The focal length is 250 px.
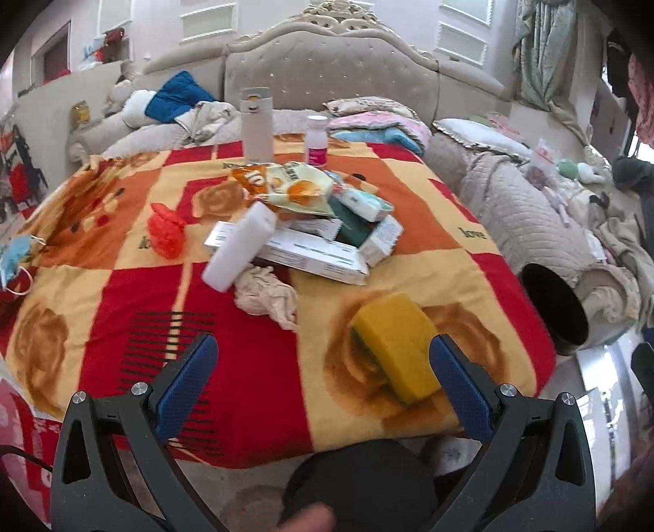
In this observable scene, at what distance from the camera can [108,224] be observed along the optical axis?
32.9 cm

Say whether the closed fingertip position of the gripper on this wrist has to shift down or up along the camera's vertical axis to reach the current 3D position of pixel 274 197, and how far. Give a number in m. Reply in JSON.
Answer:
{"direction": "up", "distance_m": 0.110}

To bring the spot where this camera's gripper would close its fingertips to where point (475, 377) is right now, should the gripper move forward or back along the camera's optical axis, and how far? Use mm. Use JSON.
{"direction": "back", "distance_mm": 58}

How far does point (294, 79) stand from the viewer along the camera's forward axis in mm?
1268

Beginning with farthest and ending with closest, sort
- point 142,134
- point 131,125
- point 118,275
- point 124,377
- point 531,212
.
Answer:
point 131,125, point 142,134, point 531,212, point 118,275, point 124,377

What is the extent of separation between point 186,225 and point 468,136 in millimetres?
1598

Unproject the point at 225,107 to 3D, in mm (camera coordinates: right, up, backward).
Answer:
(-540, 889, -1114)

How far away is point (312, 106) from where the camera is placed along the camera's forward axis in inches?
54.97

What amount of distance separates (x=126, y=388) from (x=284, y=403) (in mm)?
162

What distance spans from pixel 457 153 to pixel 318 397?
1445 mm

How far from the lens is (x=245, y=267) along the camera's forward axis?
0.23 m

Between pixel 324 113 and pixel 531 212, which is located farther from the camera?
pixel 324 113

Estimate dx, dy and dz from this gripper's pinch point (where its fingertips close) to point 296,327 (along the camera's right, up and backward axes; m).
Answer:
(-0.023, -0.017, -0.085)

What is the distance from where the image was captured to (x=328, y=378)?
0.20m

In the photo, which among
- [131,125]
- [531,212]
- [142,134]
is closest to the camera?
[531,212]

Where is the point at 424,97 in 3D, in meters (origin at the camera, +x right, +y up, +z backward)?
(0.706, 1.192, -1.366)

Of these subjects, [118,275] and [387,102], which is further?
[387,102]

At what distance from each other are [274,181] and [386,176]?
0.942ft

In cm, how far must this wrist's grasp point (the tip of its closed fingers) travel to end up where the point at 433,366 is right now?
5.9

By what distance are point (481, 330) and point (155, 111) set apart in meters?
1.98

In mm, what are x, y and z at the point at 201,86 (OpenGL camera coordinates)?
(-866, 1285, -1285)

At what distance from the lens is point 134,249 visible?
0.30 m

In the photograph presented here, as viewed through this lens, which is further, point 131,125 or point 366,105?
point 131,125

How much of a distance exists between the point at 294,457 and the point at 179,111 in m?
1.81

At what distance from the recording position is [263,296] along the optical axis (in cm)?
21.9

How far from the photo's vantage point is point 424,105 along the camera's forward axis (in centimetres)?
141.4

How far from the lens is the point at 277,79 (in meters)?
1.26
